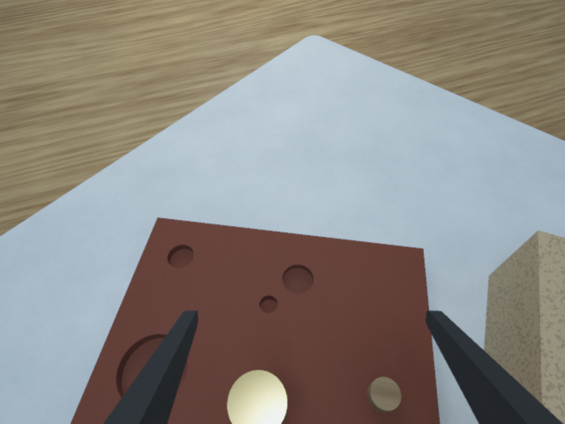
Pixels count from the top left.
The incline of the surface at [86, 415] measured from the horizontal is 0°.
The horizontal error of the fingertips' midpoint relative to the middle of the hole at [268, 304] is 50 millimetres.
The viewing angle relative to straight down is 35°.
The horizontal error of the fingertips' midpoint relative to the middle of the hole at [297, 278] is 63 millimetres.
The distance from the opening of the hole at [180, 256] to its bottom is 7 millimetres.
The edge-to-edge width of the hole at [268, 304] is 12 millimetres.
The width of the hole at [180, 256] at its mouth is 19 millimetres.
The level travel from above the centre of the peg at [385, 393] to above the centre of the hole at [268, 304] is 85 millimetres.
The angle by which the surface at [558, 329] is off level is 0°.
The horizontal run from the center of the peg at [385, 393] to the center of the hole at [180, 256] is 159 millimetres.
